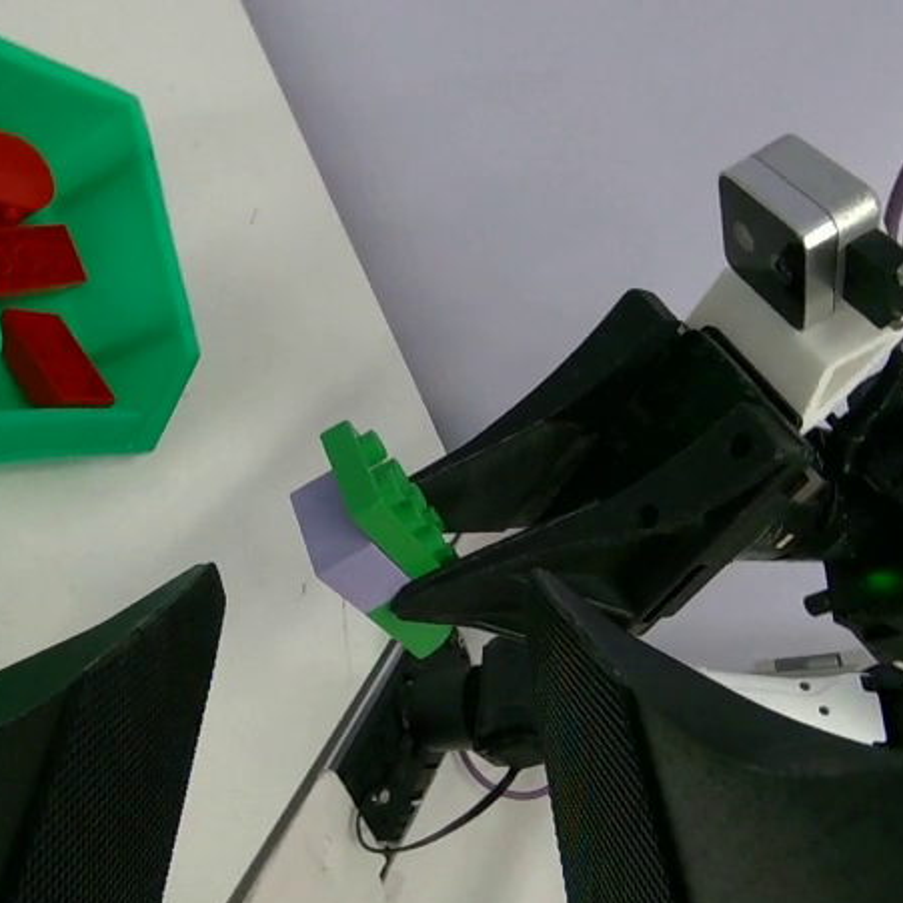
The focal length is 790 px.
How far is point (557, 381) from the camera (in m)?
0.261
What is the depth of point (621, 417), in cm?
26.6
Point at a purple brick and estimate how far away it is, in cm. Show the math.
Location: (351, 565)
Edges: (298, 489), (382, 603)
Apparent size = sqrt((382 - 298)^2 + (603 - 489)^2) = 142 px
True size ≈ 4.3 cm
Distance from the camera = focal length * true size / apparent size = 790 * 4.3 / 142 = 23.9 cm
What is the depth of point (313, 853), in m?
0.494
